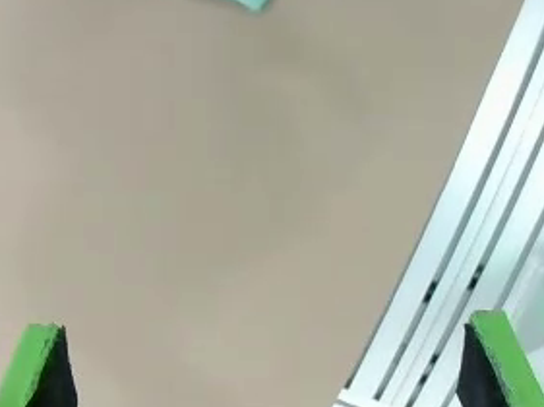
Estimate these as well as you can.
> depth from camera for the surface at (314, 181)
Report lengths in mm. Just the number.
428
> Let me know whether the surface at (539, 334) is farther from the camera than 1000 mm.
No.
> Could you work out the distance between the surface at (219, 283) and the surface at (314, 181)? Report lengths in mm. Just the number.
93
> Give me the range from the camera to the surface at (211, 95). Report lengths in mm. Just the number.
424
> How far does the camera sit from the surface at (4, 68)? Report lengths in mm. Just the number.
440
